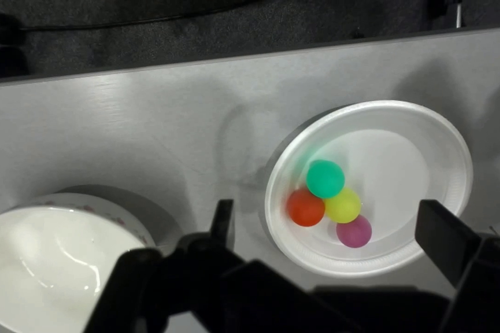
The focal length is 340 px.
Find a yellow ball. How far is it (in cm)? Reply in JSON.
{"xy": [343, 205], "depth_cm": 35.9}
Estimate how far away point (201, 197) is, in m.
0.384
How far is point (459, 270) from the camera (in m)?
0.127
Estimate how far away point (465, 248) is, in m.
0.123
